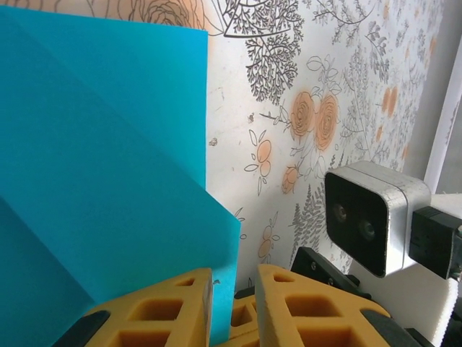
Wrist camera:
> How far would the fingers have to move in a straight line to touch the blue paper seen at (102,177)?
53 mm
